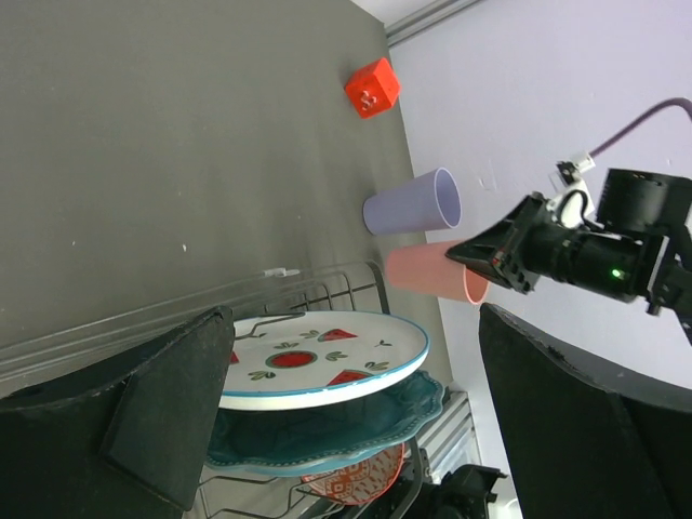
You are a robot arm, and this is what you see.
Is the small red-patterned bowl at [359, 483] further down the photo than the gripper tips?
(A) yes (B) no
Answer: (A) yes
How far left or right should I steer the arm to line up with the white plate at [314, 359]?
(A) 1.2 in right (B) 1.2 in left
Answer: (B) 1.2 in left
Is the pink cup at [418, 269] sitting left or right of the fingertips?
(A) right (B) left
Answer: (A) right
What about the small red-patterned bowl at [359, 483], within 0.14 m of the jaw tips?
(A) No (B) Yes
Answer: (A) No
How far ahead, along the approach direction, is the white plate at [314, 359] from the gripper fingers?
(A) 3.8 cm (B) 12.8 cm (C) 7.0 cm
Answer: (C) 7.0 cm
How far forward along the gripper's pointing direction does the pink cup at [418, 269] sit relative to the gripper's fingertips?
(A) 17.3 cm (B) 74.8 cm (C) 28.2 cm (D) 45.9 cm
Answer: (C) 28.2 cm
